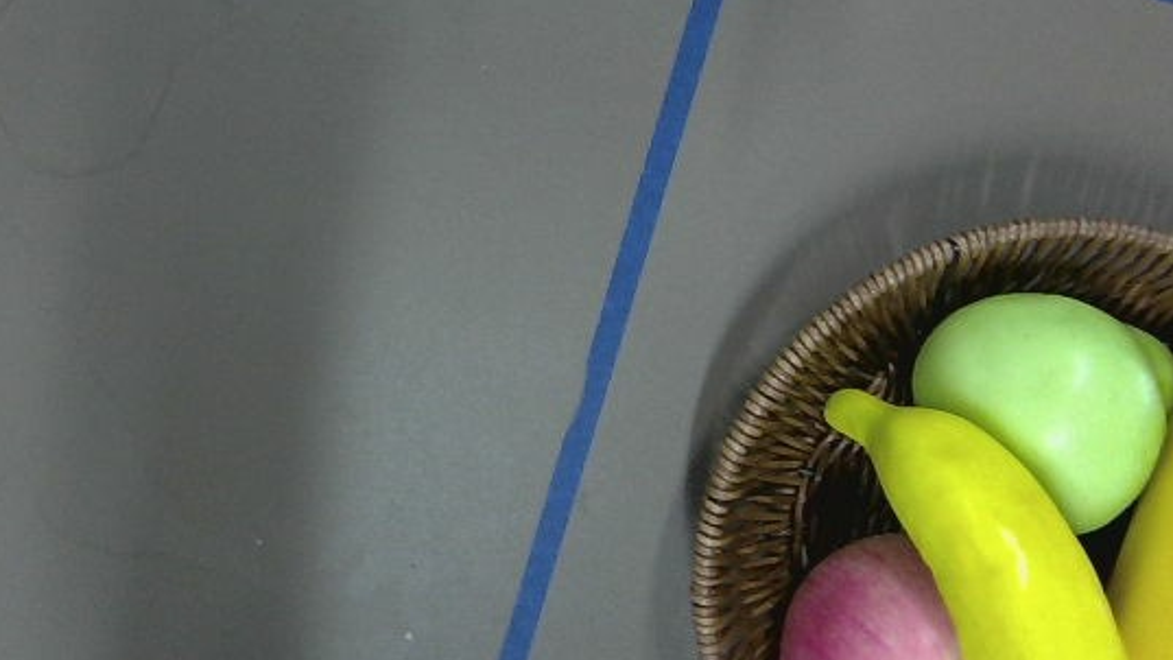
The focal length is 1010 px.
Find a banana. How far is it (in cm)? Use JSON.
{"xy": [1016, 575], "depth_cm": 27.2}
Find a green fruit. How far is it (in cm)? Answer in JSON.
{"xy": [1069, 385], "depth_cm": 29.4}
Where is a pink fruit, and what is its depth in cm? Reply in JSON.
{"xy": [870, 647], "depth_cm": 29.7}
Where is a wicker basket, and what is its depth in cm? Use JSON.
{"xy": [791, 495], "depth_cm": 33.8}
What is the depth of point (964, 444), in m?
0.289
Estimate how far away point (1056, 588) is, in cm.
27.0
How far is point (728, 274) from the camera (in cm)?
35.9
